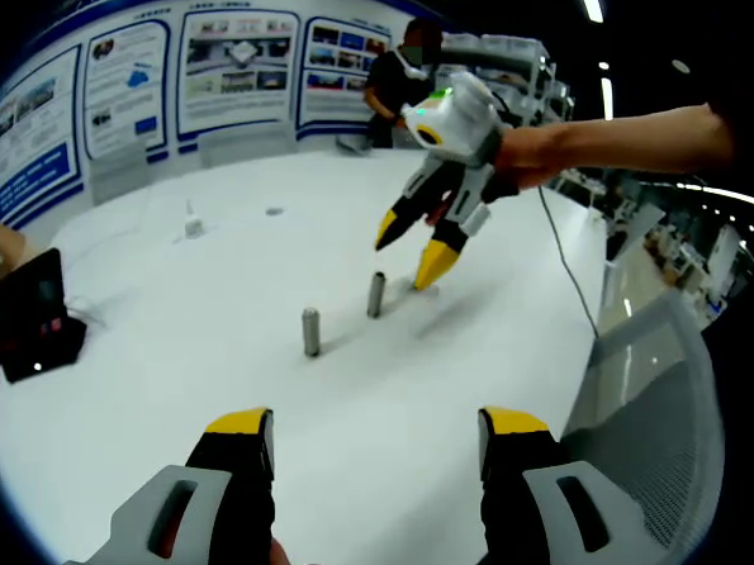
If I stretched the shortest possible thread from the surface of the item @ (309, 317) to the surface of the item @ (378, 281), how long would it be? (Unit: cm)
roughly 7 cm
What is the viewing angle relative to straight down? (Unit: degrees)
roughly 53°
